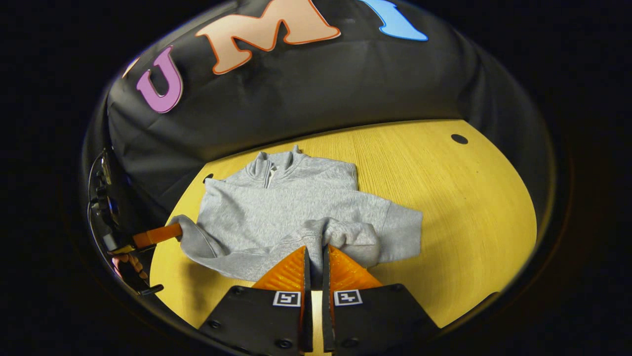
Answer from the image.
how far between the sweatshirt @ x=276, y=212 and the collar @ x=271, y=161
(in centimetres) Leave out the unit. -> 21.3
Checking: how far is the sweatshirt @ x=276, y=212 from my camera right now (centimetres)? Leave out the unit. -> 27.4
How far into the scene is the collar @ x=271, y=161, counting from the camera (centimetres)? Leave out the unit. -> 43.5
